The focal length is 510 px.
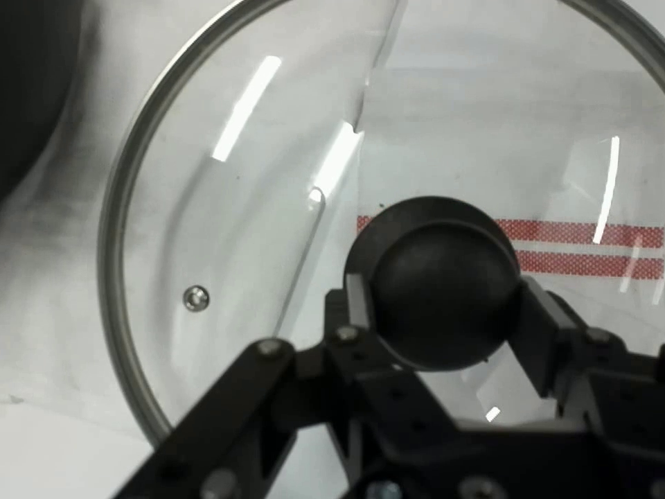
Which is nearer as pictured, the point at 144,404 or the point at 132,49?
the point at 144,404

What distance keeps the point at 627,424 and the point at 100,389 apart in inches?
9.40

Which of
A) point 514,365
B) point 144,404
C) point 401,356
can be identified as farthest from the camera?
point 514,365

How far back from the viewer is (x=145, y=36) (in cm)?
25.8

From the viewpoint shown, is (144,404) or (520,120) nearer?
(144,404)

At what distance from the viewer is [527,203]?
245 millimetres

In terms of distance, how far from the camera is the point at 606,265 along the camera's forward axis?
0.242m

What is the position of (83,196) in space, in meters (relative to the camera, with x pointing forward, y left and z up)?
(0.257, 0.124, 0.026)

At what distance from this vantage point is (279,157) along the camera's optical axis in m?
0.253

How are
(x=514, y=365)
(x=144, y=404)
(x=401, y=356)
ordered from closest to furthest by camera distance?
1. (x=401, y=356)
2. (x=144, y=404)
3. (x=514, y=365)

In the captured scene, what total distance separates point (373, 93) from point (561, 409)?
6.83 inches

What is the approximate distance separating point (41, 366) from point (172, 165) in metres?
0.119

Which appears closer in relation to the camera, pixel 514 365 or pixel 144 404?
pixel 144 404

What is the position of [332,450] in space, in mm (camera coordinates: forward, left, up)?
(247, 0, -98)

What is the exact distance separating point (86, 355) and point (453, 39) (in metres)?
0.240

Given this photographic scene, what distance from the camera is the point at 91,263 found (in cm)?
25.6

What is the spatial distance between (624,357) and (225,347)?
182 mm

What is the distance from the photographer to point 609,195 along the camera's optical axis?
0.797 feet

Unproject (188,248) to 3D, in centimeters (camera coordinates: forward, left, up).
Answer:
(25.4, 7.1, 0.1)

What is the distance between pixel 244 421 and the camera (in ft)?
0.308

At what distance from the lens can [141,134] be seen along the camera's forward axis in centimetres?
19.6

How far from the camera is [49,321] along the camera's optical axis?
0.838 ft
